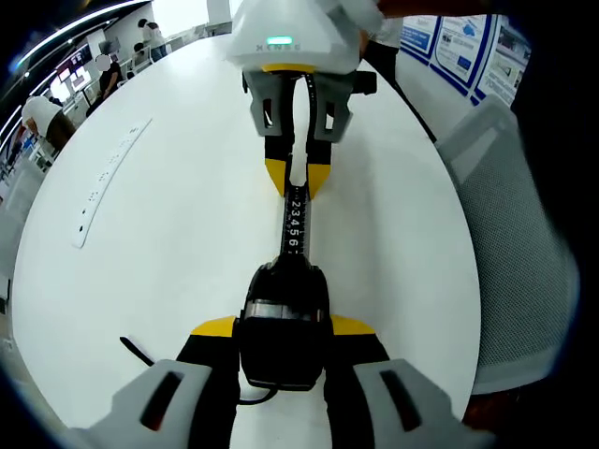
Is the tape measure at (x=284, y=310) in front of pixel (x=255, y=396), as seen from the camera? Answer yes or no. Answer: yes
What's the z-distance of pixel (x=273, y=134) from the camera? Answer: ~16.0 centimetres
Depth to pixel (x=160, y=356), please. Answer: ~12.8 centimetres
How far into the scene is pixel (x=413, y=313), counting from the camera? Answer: ~15.7 centimetres
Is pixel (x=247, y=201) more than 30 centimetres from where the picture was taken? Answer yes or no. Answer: no
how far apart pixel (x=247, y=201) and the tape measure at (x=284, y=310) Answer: ~14.7 centimetres
